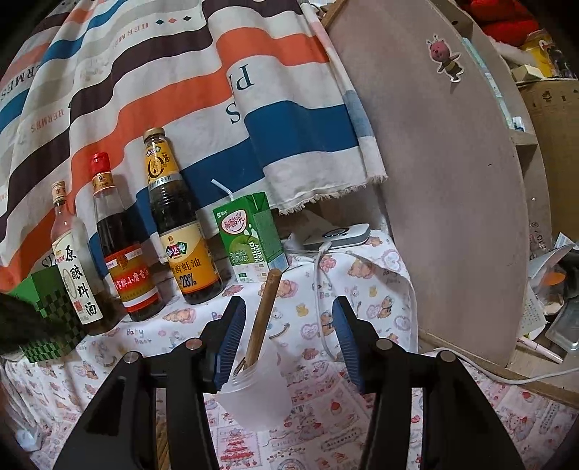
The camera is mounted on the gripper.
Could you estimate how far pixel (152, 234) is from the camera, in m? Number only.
0.281
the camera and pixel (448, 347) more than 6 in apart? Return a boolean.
true
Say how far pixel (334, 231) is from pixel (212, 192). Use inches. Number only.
7.6
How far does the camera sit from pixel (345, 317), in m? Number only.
0.096
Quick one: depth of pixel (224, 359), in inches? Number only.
3.0
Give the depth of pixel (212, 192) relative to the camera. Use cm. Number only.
30.6
